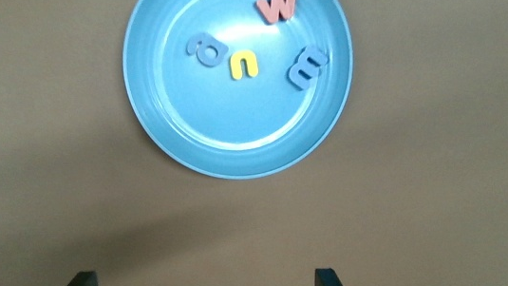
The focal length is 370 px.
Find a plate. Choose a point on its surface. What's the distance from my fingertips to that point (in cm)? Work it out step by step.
Where the fingertips would meet: at (207, 275), depth ~ 16.4 cm
Plate: at (230, 125), depth ~ 33.8 cm
Ahead = object depth - fingertip depth = 33.8 - 16.4 = 17.4 cm
Right of the fingertips ~ 0.9 cm
Down from the fingertips ~ -7.4 cm
Distance = sqrt(ahead**2 + right**2 + down**2) = sqrt(17.4**2 + 0.9**2 + (-7.4)**2) = 18.9 cm
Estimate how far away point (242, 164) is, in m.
0.336
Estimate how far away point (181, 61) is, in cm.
32.3
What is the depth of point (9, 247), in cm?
33.3
